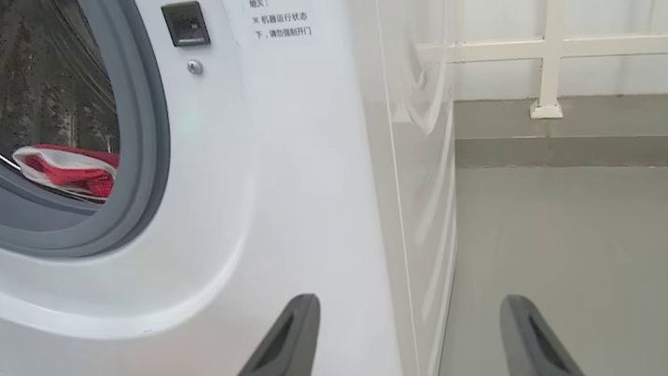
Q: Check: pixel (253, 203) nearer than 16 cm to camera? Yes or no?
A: No.
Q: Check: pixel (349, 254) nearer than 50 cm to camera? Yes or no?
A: Yes.
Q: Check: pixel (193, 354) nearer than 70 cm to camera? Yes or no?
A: Yes.
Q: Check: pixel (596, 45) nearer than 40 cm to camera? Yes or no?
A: No.
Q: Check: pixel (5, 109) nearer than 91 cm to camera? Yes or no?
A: Yes.
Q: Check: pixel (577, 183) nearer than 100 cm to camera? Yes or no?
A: Yes.
